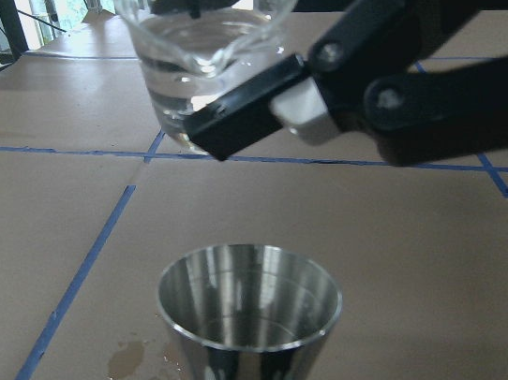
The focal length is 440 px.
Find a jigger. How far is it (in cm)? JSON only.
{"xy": [250, 312], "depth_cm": 19.7}
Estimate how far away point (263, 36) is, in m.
0.122
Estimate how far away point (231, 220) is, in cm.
43.8
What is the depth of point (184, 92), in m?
0.131
